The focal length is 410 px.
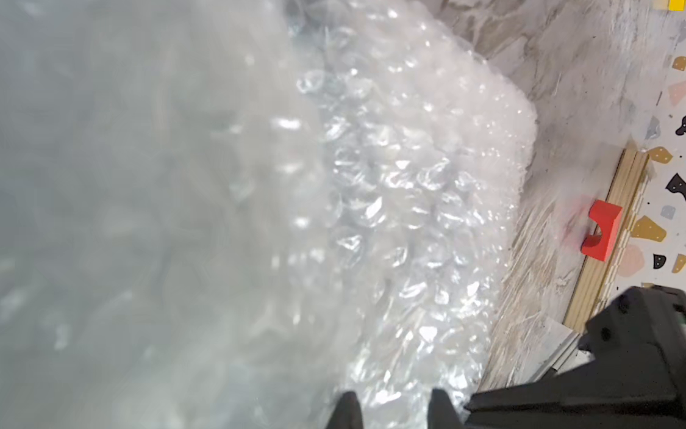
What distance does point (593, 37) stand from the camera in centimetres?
27.8

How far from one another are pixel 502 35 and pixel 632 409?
15.8 cm

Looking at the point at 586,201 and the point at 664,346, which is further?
the point at 586,201

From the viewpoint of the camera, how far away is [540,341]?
469 millimetres

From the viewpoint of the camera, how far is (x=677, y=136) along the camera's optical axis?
0.598 meters

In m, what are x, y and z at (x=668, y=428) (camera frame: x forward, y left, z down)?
(0.137, -0.115, 0.070)

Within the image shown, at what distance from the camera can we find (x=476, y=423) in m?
0.156

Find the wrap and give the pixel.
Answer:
[358,177]

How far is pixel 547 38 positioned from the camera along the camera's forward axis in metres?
0.223

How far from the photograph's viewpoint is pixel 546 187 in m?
0.308

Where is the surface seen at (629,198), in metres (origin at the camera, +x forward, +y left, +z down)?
(0.491, -0.377, -0.020)

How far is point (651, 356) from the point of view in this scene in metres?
0.151

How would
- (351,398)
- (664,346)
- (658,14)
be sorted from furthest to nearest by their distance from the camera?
1. (658,14)
2. (664,346)
3. (351,398)

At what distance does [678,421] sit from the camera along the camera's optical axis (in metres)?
0.138

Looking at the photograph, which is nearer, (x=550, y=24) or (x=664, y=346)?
(x=664, y=346)

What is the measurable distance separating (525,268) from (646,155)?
29.9 centimetres

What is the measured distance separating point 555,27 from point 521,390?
19.3 centimetres

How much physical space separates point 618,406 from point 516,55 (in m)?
0.157
